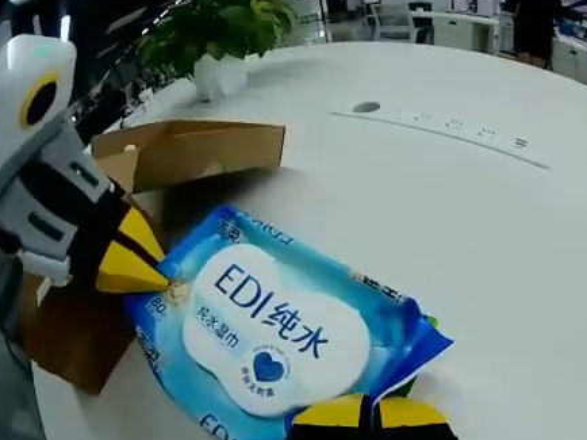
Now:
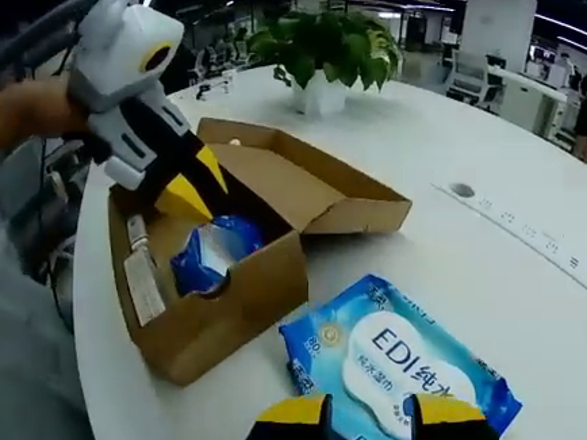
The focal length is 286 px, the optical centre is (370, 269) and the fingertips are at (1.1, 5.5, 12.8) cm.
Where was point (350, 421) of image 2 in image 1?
[199, 396]
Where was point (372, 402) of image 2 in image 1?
[216, 367]
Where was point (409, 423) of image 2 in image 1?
[267, 394]
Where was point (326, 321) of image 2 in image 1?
[172, 277]
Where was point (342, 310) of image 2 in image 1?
[189, 259]
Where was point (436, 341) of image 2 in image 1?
[302, 267]
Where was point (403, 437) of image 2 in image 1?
[260, 413]
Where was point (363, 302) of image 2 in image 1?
[213, 243]
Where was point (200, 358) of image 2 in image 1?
[87, 361]
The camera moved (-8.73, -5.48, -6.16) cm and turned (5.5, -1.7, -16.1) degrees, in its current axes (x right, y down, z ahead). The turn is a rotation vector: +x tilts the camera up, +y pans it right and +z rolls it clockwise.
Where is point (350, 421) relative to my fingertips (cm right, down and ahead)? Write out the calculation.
Match in image 1: (199, 396)
Lens distortion: too large to triangulate
Depth by eye: about 17.6 cm
Right of the camera: about -1.3 cm
Down from the camera: about 10.4 cm
Offset = (right, down, depth) - fingertips = (-1.3, 10.4, 17.6) - (1.1, 5.5, 12.8) = (-2.4, 4.9, 4.8) cm
Between the fingers? no
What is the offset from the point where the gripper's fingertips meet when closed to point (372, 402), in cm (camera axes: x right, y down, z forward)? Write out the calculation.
Match in image 1: (216, 367)
Lens distortion: too large to triangulate
Depth by eye: about 18.2 cm
Right of the camera: about 0.2 cm
Down from the camera: about 9.2 cm
Offset = (right, down, depth) - fingertips = (0.2, 9.2, 18.2) - (1.1, 5.5, 12.8) = (-0.9, 3.7, 5.4) cm
Between the fingers? no
